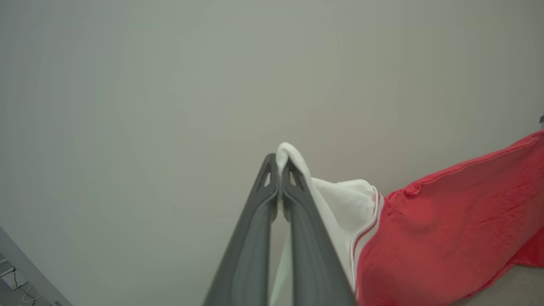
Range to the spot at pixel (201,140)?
Roughly 0.334 metres.
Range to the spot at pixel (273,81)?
Roughly 0.331 metres.
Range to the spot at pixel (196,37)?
Roughly 0.310 metres.
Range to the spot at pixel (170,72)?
Roughly 0.312 metres.
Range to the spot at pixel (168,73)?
Roughly 0.311 metres.
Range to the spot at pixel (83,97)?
Roughly 0.297 metres.
